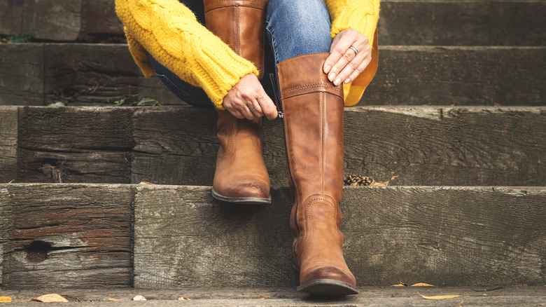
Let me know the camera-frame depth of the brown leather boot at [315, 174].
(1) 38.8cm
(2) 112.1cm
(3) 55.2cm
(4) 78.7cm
2
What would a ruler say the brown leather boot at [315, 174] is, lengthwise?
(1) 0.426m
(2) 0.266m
1
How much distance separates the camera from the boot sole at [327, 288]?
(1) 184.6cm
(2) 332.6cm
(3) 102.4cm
3
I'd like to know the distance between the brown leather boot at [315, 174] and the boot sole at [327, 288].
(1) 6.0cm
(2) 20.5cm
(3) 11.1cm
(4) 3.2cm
2
